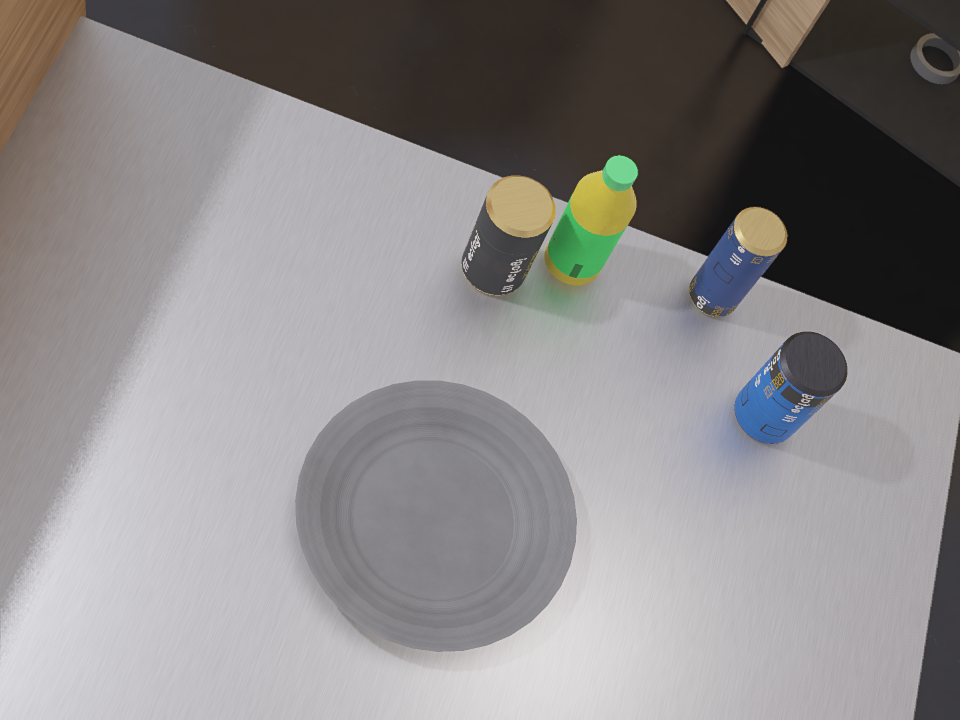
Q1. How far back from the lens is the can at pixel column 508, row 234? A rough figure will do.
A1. about 4 feet

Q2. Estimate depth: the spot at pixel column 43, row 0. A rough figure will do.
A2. about 4 feet

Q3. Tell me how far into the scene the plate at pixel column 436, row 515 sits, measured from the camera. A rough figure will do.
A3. about 4 feet

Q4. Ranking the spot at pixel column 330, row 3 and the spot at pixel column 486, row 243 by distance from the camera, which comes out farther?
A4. the spot at pixel column 330, row 3

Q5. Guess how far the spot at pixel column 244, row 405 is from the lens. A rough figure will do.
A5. about 4 feet

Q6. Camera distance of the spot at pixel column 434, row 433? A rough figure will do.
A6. about 4 feet

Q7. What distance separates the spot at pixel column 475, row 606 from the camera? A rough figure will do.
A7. about 4 feet

